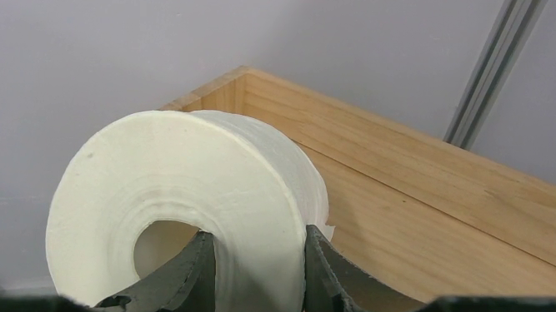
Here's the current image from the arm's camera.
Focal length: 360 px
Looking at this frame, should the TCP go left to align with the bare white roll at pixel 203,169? Yes
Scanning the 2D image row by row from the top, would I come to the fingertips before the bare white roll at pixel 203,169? No
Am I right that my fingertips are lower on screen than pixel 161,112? Yes
